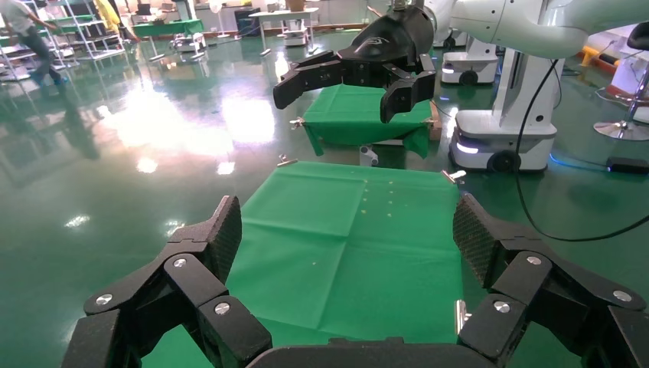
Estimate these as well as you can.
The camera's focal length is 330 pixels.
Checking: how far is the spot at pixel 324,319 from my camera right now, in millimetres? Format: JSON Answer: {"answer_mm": 648}
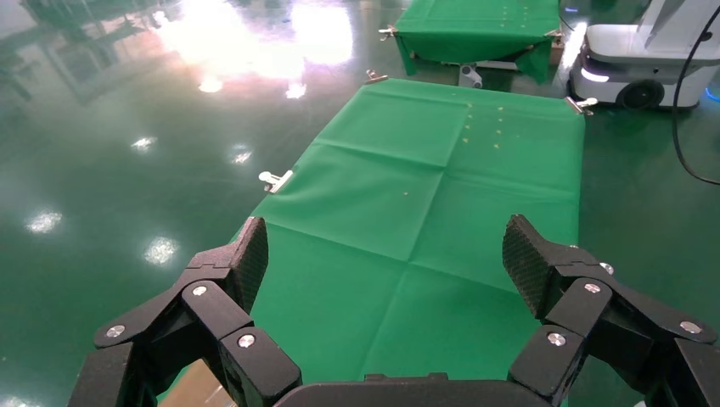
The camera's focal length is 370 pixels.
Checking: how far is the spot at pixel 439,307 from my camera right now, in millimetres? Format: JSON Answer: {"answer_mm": 583}
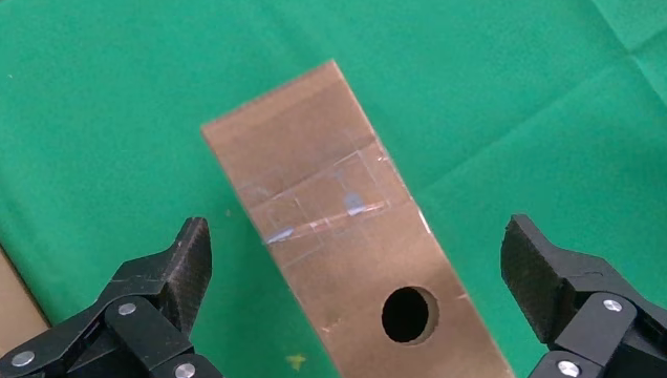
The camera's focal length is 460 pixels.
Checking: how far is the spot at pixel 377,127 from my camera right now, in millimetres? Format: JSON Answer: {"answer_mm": 403}
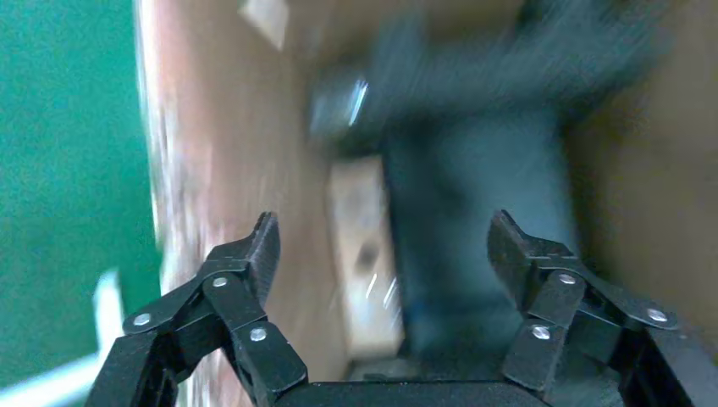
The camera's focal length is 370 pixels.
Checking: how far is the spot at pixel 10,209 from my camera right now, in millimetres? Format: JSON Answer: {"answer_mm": 412}
